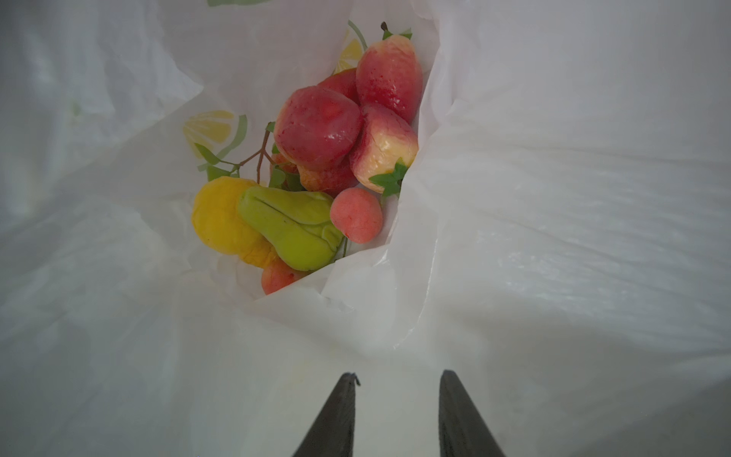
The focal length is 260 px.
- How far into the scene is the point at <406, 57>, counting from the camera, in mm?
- Maybe 192 millimeters.
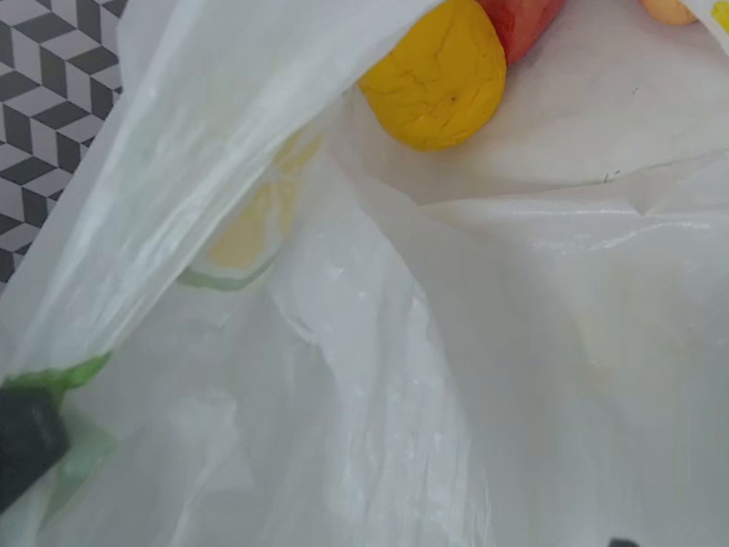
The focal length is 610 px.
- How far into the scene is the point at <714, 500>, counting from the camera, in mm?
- Maybe 184 millimeters.
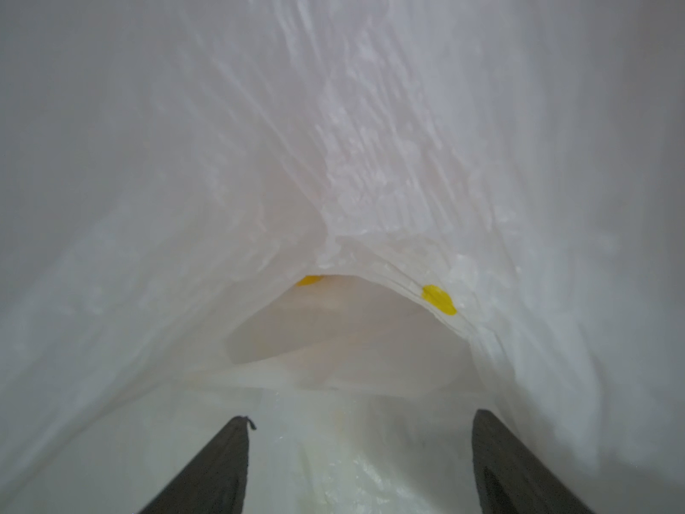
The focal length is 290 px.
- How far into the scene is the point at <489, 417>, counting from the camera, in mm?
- Maybe 86 millimeters.
